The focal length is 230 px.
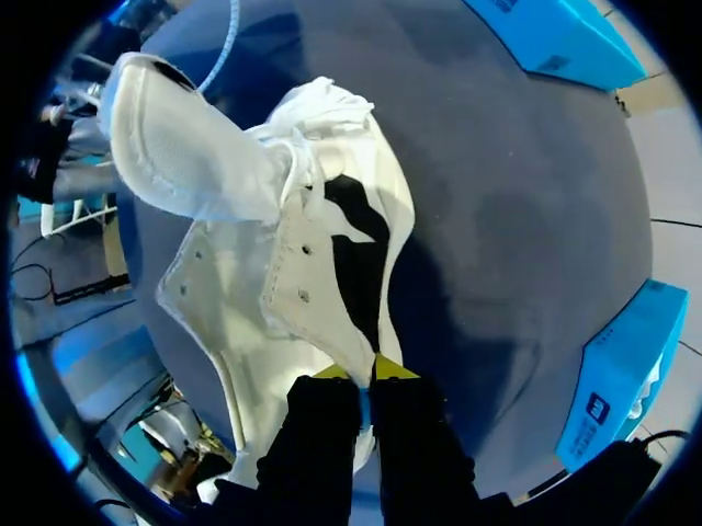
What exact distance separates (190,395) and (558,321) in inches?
21.71

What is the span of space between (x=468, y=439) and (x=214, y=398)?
1.261ft

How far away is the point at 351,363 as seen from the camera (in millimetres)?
90

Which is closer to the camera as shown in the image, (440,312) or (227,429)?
(440,312)

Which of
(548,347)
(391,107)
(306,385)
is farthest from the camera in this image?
(548,347)

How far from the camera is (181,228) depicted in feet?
0.673

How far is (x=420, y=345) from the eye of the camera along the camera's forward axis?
224mm

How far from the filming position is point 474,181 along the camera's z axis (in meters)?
0.194

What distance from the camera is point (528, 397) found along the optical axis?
0.239 m

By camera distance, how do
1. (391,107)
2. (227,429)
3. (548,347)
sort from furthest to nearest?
1. (227,429)
2. (548,347)
3. (391,107)

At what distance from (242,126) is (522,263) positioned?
333mm

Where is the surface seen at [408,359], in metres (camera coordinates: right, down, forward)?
(0.044, 0.095, 0.227)

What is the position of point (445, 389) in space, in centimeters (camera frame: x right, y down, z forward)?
(9.3, 14.1, 23.5)

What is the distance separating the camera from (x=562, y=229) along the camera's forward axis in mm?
198

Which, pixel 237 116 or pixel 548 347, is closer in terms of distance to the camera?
pixel 237 116

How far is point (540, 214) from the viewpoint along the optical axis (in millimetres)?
196

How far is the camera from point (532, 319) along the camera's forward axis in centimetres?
21.8

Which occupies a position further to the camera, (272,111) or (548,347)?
(548,347)

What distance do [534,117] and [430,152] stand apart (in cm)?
15.9

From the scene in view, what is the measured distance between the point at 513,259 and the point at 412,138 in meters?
0.158

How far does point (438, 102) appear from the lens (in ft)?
0.591

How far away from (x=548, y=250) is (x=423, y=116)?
0.199 meters

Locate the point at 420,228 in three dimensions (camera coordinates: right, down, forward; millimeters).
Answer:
(49, -38, 203)
